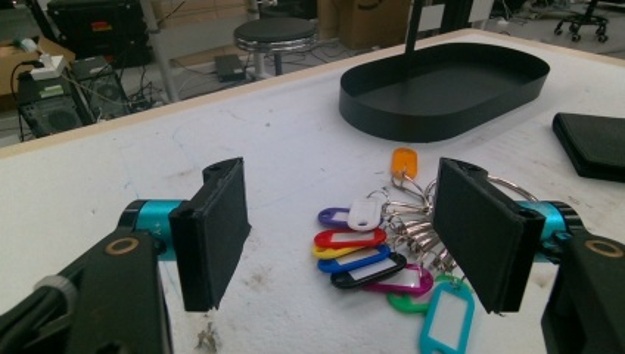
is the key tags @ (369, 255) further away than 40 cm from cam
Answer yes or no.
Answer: no
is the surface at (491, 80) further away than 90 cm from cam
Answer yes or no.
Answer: no
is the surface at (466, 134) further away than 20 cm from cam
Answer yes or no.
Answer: yes
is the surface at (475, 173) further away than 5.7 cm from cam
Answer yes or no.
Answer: yes
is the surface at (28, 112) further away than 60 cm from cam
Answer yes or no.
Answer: yes
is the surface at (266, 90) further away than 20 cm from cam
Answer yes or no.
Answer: yes
